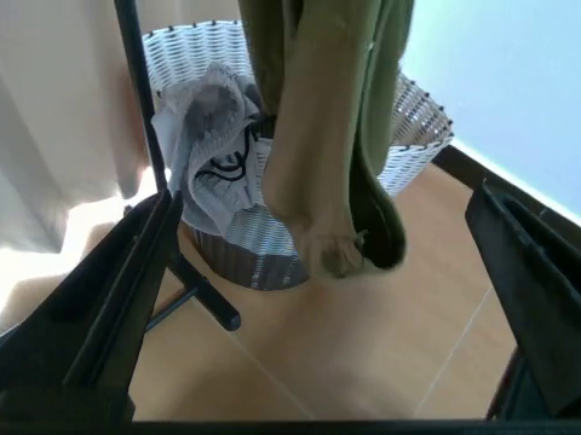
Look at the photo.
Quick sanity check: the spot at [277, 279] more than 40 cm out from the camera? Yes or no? yes
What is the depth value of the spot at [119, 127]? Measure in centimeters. 80.3
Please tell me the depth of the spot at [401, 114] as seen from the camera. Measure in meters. 0.788
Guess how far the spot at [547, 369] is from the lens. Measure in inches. 5.1
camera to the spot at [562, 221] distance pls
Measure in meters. 1.123
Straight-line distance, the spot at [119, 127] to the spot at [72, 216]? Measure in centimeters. 23.4
